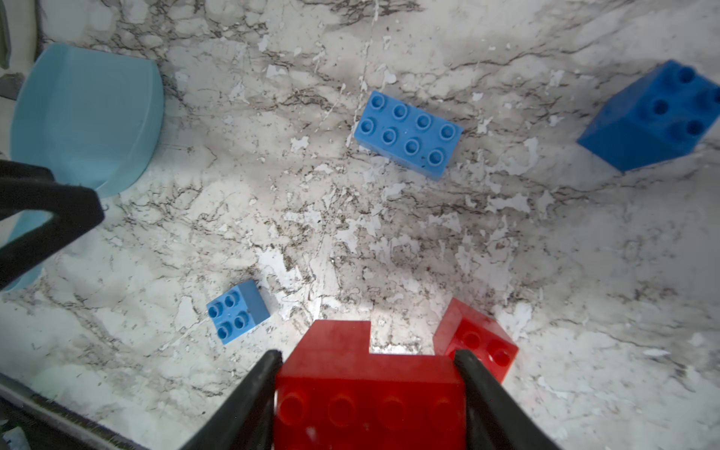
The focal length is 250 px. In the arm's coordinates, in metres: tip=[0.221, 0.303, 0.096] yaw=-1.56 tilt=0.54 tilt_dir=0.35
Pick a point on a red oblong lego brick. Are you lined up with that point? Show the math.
Red oblong lego brick: pixel (366, 389)
Where the gripper would land: (363, 367)
Offset right in the image ≈ 0.006 m
Offset up in the image ≈ 0.007 m, after correcting for the viewing angle (in raw pixels, the point is below the landing spot)
Image right, in the arm's axes = (cos(yaw), sin(yaw)) = (cos(-1.56), sin(-1.56)) = (0.011, -1.000)
Image up, in the arm's axes = (-sin(yaw), cos(yaw)) = (1.000, 0.011)
Move = offset right * image right + offset up * image up = 0.006 * (0.011, -1.000) + 0.007 * (1.000, 0.011) = (0.007, -0.006) m
Target = tip + move = (0.221, 0.303) + (0.007, -0.006) = (0.228, 0.297) m
Length of the move = sqrt(0.007^2 + (-0.006)^2) = 0.009 m
Lined up (within 0.02 m)? 0.009 < 0.02, so yes
